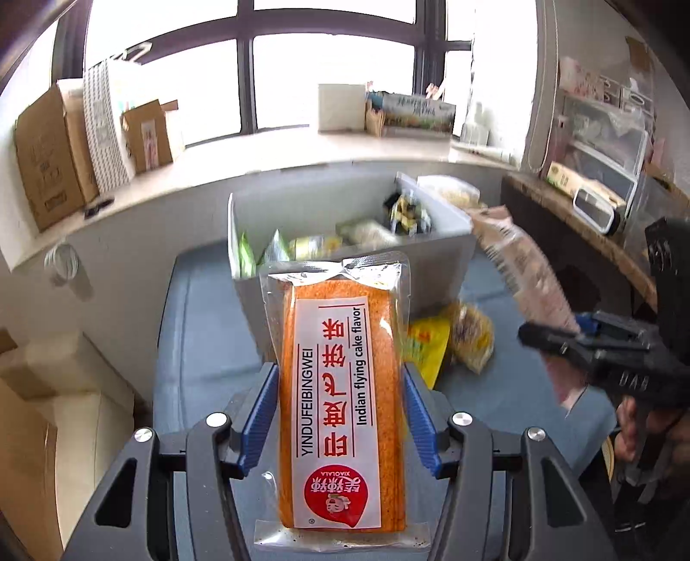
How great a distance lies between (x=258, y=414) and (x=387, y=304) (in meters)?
0.072

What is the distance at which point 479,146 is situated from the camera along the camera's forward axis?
640 mm

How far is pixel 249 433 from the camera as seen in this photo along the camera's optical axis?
0.226 feet

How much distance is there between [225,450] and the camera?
0.064 m

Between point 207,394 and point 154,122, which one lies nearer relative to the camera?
point 207,394

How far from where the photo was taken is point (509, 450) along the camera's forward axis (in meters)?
0.060

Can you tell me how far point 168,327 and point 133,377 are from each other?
1.819 feet

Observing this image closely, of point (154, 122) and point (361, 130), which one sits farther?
point (361, 130)

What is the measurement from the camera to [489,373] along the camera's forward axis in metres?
0.276

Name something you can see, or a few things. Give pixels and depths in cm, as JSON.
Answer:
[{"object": "orange cake pack", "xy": [341, 401], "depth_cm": 9.4}, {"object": "blue counter", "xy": [203, 345], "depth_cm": 30.1}]

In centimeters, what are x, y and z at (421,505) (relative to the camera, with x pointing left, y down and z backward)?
(-7.3, 18.5, -17.7)

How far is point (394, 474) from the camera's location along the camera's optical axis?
0.078 m

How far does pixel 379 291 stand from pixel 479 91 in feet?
3.140

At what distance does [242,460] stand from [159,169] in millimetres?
768

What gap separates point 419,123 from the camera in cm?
71.5

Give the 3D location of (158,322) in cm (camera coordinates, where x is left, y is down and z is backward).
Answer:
(44.4, 5.7, -54.0)

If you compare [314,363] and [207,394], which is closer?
[314,363]

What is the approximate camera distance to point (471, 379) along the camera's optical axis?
0.273 meters
